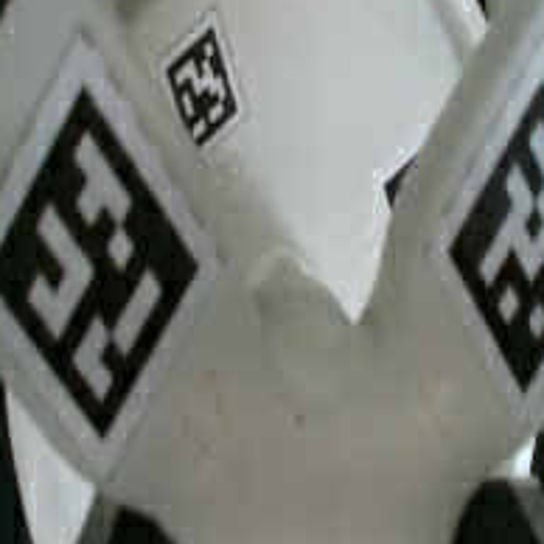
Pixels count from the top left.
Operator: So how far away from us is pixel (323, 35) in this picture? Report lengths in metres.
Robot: 0.173
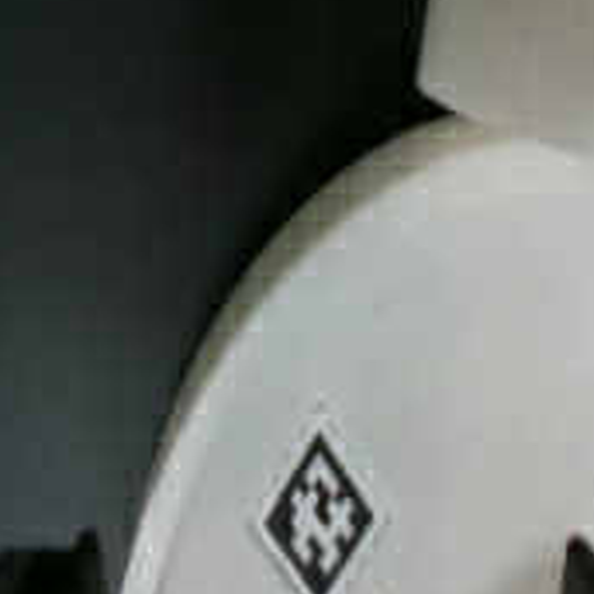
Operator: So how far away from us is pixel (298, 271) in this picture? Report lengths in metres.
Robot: 0.103
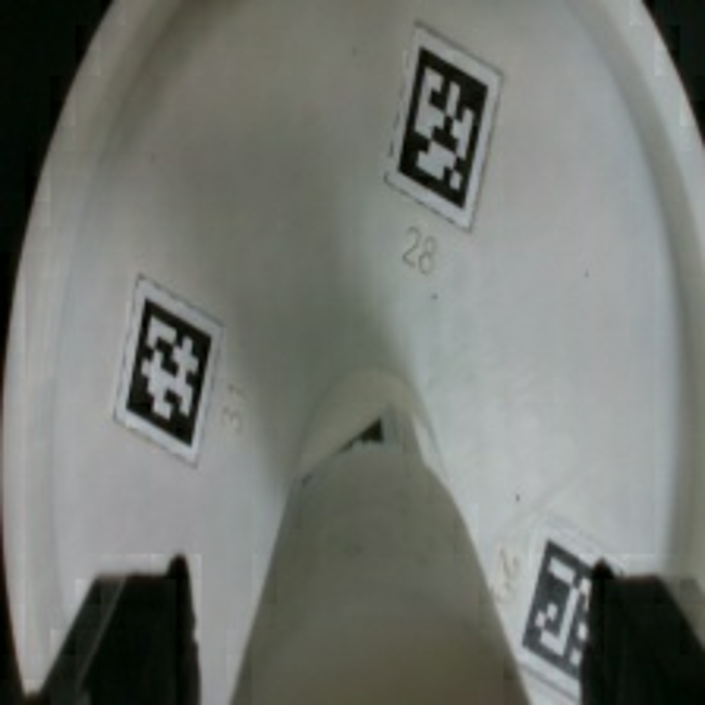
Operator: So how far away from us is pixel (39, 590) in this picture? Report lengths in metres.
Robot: 0.146
